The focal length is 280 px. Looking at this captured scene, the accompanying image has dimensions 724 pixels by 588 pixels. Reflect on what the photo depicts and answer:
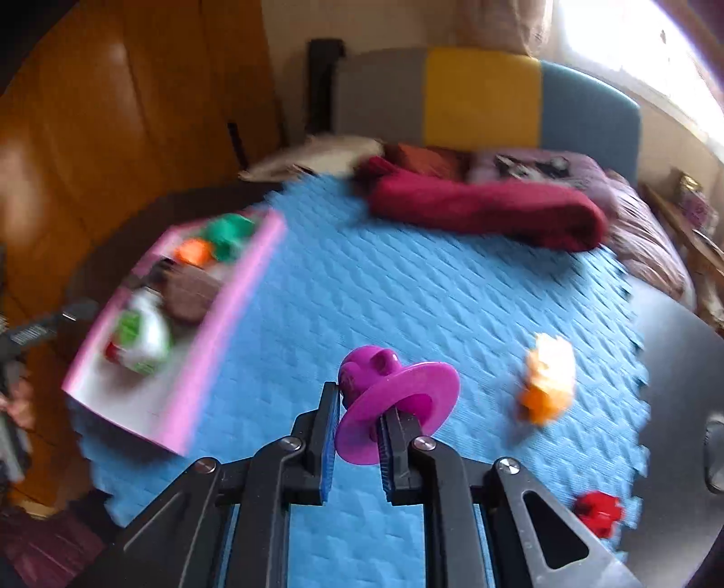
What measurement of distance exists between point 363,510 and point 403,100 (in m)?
1.03

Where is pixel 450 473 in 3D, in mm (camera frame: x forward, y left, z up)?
(63, -25, -42)

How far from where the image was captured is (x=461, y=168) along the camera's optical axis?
0.68 meters

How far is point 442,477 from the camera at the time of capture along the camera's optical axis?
62 mm

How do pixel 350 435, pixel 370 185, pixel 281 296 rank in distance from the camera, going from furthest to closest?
pixel 370 185 > pixel 281 296 > pixel 350 435

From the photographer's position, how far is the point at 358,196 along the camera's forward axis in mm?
395

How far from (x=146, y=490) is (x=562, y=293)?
42.1cm

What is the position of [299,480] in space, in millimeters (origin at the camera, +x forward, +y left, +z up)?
(66, 16, -46)

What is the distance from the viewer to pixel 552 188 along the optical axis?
27.3 cm

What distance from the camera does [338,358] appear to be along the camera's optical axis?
21.0cm

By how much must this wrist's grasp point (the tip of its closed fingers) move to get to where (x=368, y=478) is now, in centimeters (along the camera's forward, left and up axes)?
(2.0, -0.7, -6.3)

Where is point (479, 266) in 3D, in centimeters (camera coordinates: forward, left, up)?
(26.5, -12.8, 5.1)

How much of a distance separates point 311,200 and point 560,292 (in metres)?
0.37

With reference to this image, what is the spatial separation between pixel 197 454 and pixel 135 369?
0.336 ft

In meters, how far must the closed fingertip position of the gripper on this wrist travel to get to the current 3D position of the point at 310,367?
0.09

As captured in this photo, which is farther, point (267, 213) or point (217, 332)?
point (267, 213)

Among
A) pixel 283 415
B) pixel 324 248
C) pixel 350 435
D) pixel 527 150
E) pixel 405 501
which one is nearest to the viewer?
pixel 405 501

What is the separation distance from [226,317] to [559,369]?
26.9 centimetres

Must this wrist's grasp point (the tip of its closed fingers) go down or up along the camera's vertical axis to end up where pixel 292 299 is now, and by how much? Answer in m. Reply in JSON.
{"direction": "up", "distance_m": 0.052}

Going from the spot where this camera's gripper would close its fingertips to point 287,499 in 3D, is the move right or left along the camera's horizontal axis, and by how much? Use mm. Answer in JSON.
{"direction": "left", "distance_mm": 20}

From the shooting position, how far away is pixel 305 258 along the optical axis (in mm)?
299

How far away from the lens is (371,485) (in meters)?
0.15

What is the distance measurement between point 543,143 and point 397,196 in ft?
2.24

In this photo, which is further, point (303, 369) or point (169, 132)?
point (169, 132)

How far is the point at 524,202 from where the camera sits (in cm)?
25.5

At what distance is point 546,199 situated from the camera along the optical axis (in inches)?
9.69

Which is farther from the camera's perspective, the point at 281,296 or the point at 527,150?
the point at 527,150
